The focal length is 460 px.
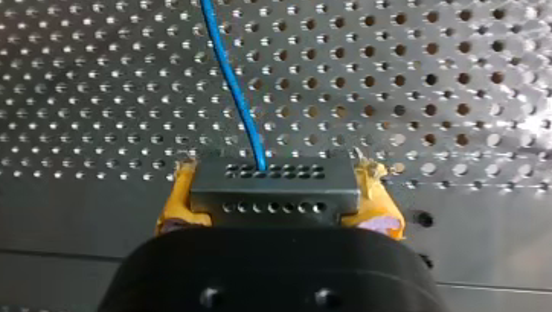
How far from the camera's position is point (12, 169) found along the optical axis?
392 millimetres

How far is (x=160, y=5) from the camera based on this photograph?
13.62 inches

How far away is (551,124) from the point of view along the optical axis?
0.307 metres

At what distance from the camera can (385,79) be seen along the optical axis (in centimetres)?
32.0

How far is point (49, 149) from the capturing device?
1.251 ft

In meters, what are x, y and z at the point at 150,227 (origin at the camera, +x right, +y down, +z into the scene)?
(-0.101, 0.057, 0.368)

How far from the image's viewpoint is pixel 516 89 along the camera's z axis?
31.0 cm

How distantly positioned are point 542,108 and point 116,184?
31.7 centimetres

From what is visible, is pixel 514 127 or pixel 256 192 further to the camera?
pixel 514 127

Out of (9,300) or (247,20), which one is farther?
(9,300)

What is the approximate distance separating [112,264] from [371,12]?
0.926ft

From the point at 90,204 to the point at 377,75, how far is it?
25.0 cm

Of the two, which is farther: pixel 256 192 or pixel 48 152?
pixel 48 152

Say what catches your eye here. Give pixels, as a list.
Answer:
- grey connector (272, 186)
- blue cable (229, 78)

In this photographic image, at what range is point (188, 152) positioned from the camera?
1.159ft

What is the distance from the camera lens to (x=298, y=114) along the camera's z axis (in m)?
0.336

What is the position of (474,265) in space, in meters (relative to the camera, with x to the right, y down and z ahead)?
(0.144, 0.079, 0.333)
